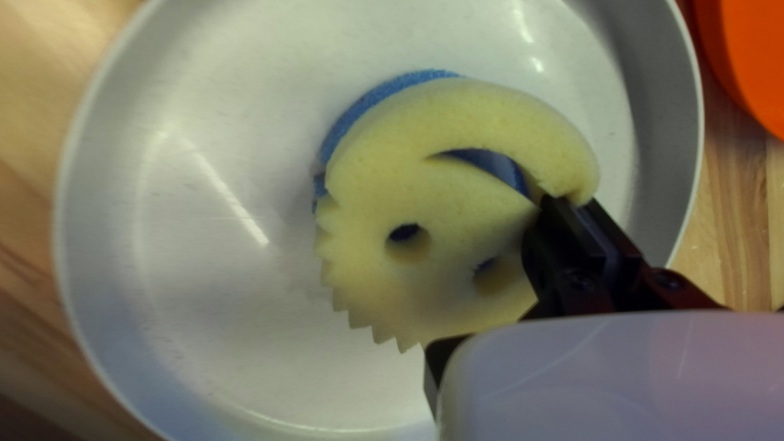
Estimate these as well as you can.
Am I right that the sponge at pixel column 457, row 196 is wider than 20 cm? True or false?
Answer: false
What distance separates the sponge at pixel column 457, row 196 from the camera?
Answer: ~0.139 m
